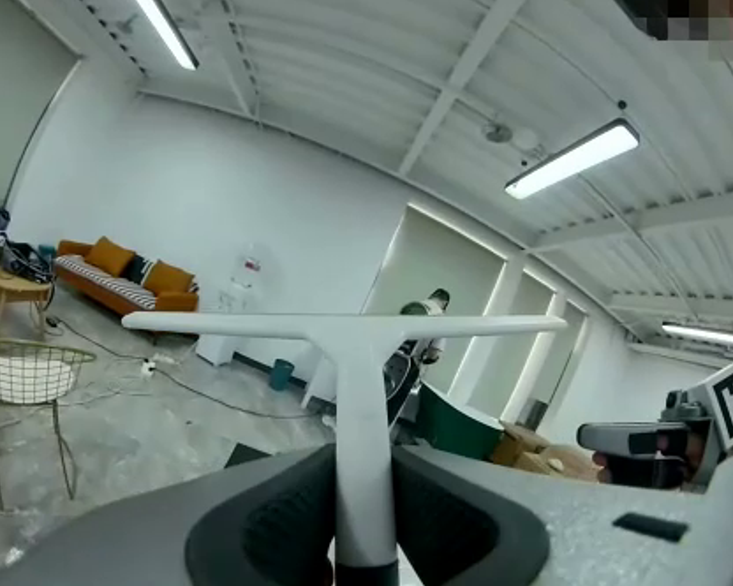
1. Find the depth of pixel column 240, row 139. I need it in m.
roughly 2.72 m
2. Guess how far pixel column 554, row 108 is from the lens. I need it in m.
roughly 1.36 m
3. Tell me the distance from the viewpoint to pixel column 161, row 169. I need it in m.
roughly 2.53 m
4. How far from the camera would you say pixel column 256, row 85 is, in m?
roughly 2.29 m
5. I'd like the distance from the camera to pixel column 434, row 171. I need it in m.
roughly 2.77 m
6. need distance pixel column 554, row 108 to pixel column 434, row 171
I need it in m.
roughly 1.49 m
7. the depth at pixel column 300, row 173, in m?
roughly 2.84 m
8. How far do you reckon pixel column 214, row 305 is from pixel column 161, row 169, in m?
roughly 1.85 m
